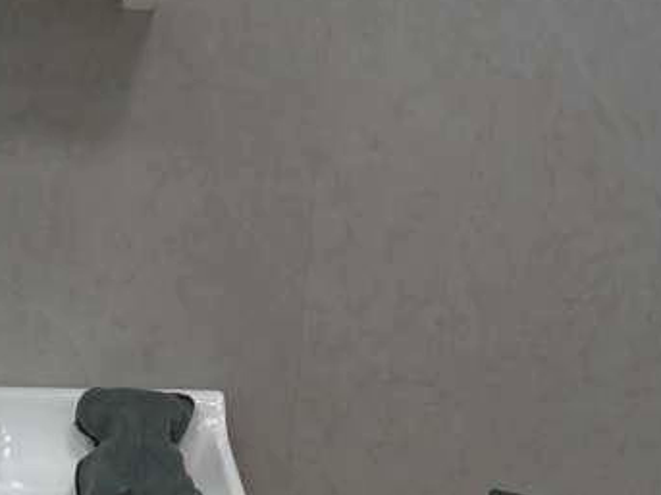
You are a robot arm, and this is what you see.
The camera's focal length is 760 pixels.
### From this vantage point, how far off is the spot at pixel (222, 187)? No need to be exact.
I'd estimate 74cm.

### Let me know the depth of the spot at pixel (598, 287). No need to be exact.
It's about 86cm away.

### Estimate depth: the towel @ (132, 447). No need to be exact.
Approximately 64cm.

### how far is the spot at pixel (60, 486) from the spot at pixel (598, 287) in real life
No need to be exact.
Around 61cm.

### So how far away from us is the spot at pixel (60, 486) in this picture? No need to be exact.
Roughly 65cm from the viewpoint.

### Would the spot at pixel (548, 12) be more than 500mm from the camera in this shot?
yes

